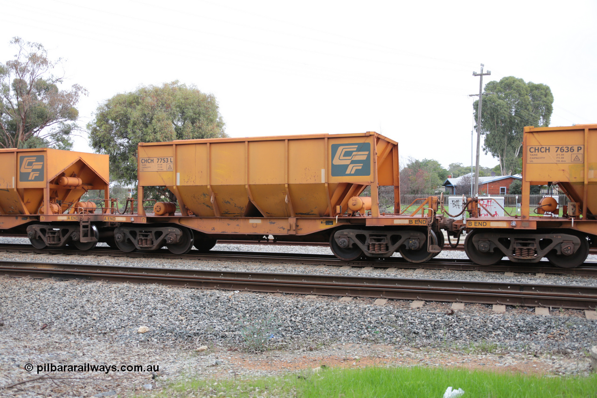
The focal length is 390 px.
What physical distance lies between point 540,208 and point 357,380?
8047 mm

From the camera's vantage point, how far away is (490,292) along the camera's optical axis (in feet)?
21.8

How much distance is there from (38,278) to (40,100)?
31913mm

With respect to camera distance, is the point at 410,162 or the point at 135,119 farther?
the point at 410,162

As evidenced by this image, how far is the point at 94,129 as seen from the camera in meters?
27.9

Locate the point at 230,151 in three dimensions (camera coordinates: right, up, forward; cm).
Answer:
(-191, 134, 1088)

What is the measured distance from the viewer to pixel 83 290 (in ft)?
25.1

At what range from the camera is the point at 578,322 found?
5.44m

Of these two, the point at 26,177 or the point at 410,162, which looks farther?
the point at 410,162

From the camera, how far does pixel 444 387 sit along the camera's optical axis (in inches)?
136

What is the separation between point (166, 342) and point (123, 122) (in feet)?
83.8

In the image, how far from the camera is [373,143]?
9742mm

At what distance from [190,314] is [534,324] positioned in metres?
5.16

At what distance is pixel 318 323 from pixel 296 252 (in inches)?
278

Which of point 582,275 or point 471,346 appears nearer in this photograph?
point 471,346

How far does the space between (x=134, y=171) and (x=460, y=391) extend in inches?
1090

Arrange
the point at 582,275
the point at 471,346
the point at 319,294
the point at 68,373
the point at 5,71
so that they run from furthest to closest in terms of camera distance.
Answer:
the point at 5,71 → the point at 582,275 → the point at 319,294 → the point at 471,346 → the point at 68,373

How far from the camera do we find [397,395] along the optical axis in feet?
11.1

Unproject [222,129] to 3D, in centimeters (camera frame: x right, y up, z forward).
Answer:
(-585, 536, 2977)

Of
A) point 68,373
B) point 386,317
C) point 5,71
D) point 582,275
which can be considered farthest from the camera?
point 5,71

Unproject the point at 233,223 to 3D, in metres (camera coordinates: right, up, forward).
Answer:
(-1.85, -0.70, 10.99)

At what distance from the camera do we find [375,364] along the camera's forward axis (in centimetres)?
436

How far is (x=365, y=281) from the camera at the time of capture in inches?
303
